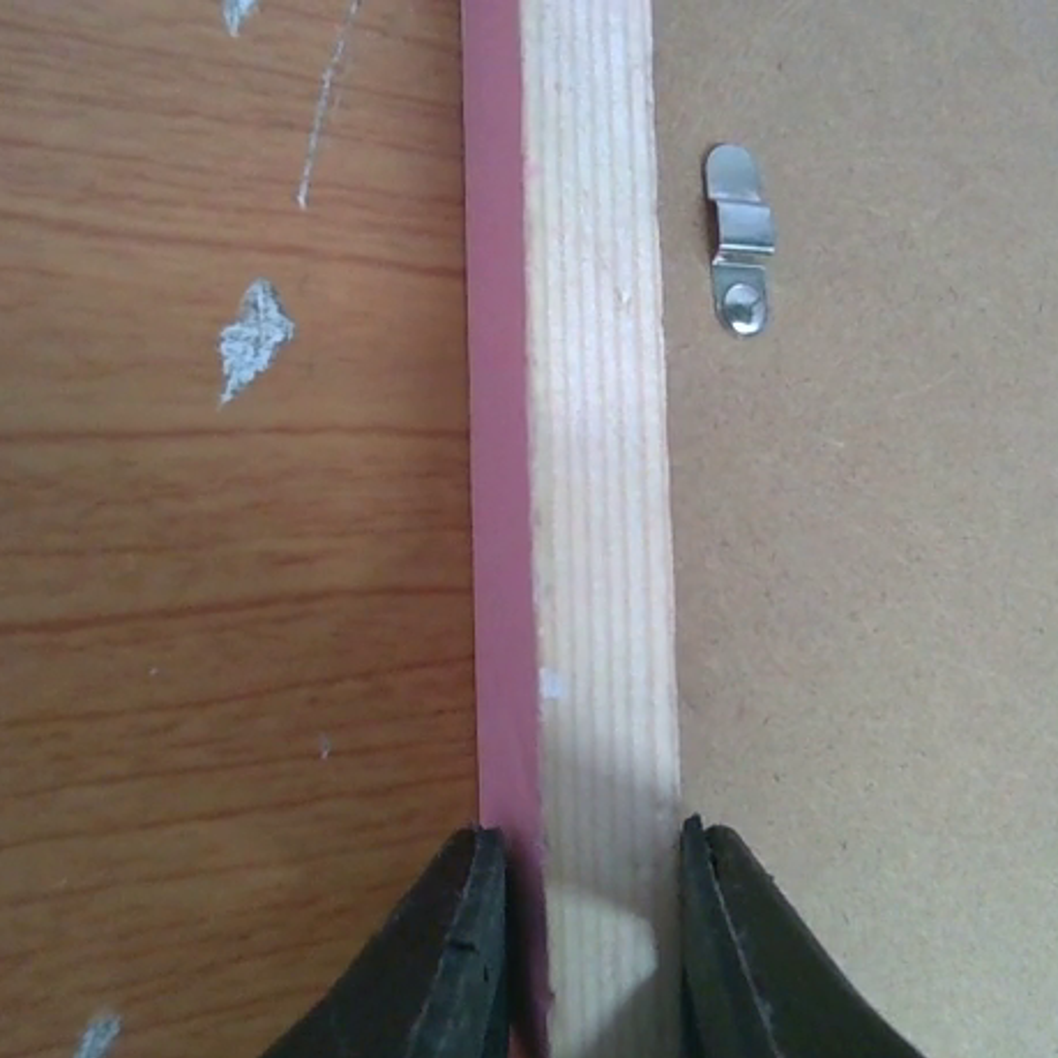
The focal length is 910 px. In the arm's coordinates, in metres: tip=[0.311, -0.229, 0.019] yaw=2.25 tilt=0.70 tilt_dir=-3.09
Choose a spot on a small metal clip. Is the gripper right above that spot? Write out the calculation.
Small metal clip: pixel (731, 174)
Spot straight below the gripper: (590, 886)
Error right in the picture ≈ 0.023 m
Error up in the picture ≈ 0.088 m
Picture right, in the arm's axes = (cos(yaw), sin(yaw)) = (cos(2.25), sin(2.25)) = (-0.628, 0.778)
Picture up, in the arm's axes = (-sin(yaw), cos(yaw)) = (-0.778, -0.628)
Move = error right × picture right + error up × picture up = 0.023 × (-0.628, 0.778) + 0.088 × (-0.778, -0.628) = (-0.083, -0.037) m
Target = tip + move = (0.311, -0.229) + (-0.083, -0.037) = (0.228, -0.266) m
Distance to move = √((-0.083)² + (-0.037)²) = 0.091 m
Lined up (within 0.02 m)? 0.091 ≥ 0.02, so no
